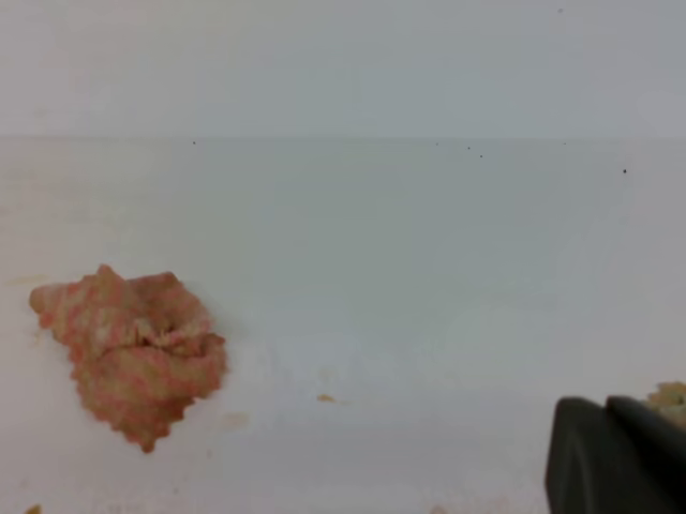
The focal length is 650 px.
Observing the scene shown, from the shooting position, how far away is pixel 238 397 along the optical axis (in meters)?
0.34

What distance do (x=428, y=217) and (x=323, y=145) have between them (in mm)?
129

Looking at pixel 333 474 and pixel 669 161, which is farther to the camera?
pixel 669 161

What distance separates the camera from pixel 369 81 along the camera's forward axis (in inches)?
21.14

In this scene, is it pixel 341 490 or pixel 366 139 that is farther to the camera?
pixel 366 139

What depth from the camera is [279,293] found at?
401mm

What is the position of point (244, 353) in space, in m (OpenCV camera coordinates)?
(-0.048, 0.043, 0.359)

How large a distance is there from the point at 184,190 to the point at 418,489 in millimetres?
289

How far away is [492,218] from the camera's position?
480 millimetres

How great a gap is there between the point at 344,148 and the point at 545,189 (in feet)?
0.55

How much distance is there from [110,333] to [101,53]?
0.28 m

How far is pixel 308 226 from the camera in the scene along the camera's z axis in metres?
0.46

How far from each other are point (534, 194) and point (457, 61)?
125mm

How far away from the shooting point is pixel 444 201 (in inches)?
19.51

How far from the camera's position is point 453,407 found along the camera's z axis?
0.34 metres

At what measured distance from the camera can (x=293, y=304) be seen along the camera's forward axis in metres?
0.40

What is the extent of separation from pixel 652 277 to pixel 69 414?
0.36 meters

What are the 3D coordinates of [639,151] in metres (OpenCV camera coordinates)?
(0.263, -0.107, 0.562)

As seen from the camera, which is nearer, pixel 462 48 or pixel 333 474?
pixel 333 474

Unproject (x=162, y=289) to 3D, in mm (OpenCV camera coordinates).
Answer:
(-100, 8, 387)

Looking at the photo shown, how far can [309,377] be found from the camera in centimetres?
34.9
